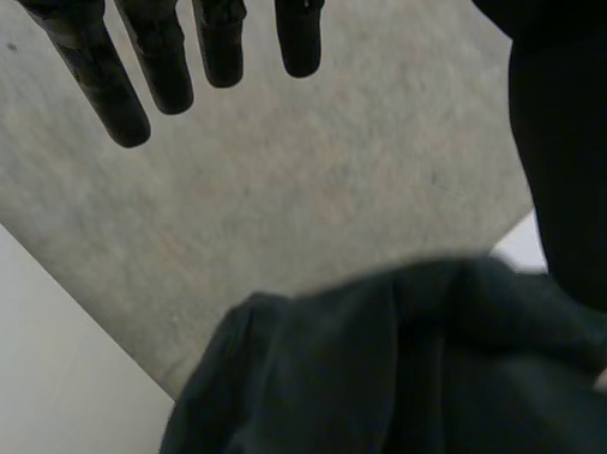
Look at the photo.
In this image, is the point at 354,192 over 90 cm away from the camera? no
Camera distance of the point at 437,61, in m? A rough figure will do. Its depth is about 0.50 m.
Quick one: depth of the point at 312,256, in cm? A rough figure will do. I'd estimate 49 cm.
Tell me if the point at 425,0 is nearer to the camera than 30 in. yes
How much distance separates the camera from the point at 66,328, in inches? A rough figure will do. Roughly 17 in from the viewpoint.
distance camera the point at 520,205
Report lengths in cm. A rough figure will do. I'd say 52 cm.
